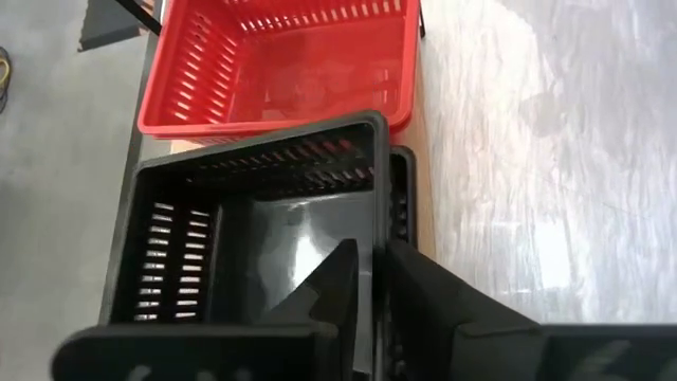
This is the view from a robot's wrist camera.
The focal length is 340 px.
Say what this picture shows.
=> A black gripper is positioned over a black plastic basket, with an empty red plastic basket just beyond it.
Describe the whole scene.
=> Seen from above, a red plastic basket and a black plastic basket with slotted sides sit next to each other, and both look empty. The dark gripper reaches in from the bottom of the view, with its fingers at the black basket's right-hand rim. A shiny, streaky pale surface lies to the right, and a plain grey floor is visible on the left.
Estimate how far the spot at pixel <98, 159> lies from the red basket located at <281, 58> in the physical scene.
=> Roughly 163.1 centimetres
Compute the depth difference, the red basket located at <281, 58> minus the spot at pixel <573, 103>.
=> Roughly 6.4 centimetres
